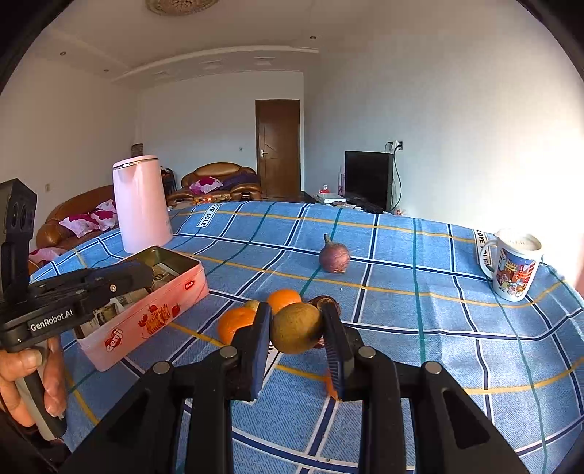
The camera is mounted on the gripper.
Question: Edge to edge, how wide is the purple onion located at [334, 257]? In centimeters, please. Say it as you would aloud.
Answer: Five centimetres

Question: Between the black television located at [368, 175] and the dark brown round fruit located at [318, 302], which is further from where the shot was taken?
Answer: The black television

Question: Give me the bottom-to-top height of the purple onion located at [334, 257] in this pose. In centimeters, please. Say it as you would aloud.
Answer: Four centimetres

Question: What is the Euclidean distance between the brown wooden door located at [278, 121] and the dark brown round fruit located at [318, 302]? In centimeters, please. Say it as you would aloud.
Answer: Four hundred fifty-five centimetres

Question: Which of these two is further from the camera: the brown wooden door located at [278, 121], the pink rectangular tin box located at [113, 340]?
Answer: The brown wooden door

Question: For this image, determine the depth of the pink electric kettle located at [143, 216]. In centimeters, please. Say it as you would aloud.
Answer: Forty-one centimetres

